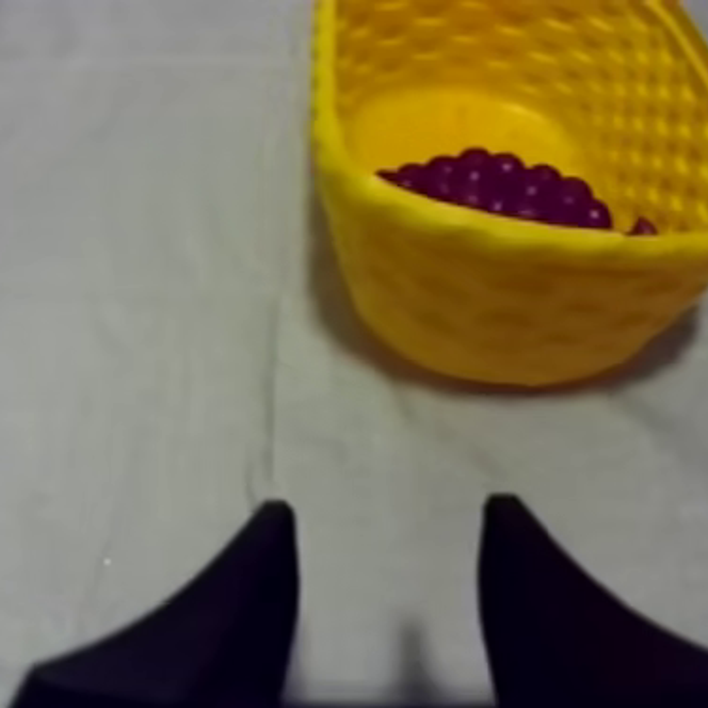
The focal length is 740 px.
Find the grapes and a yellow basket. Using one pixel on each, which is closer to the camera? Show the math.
Grapes: pixel (505, 185), depth ≈ 29.9 cm
Yellow basket: pixel (554, 302), depth ≈ 23.6 cm
Compare the depths: 23.6 < 29.9
Closer to the camera: yellow basket
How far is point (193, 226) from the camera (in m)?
0.322
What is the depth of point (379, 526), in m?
0.261
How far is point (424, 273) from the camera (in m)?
0.230
